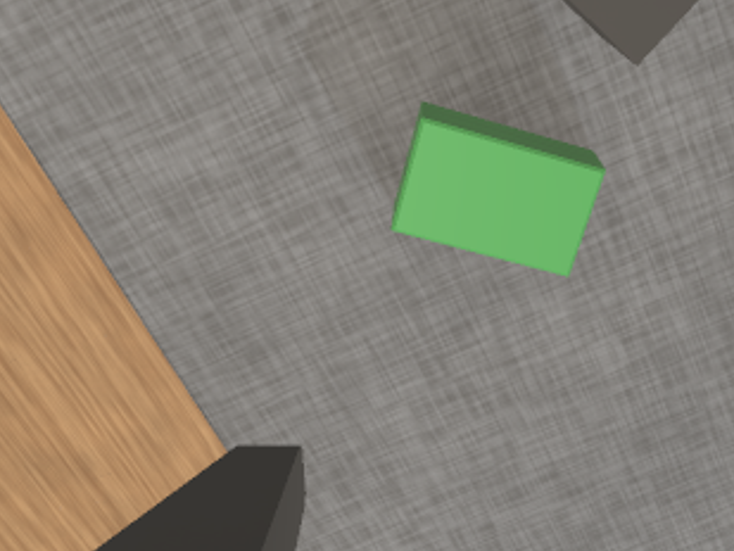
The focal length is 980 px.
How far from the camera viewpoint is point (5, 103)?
314 mm

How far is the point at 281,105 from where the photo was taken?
0.308 meters

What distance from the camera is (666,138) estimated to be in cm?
30.4

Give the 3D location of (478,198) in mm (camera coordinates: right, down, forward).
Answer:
(33, -23, 288)

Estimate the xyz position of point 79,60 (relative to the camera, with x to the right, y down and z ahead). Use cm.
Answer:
(-8.4, -6.3, 30.8)

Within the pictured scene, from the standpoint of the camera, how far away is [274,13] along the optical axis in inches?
11.76

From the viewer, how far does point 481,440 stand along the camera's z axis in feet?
1.137

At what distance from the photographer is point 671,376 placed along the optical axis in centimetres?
33.4

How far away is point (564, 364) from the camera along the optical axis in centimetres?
33.4

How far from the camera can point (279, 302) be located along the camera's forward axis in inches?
13.06

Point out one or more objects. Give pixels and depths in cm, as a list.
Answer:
- block [495,191]: 28.7 cm
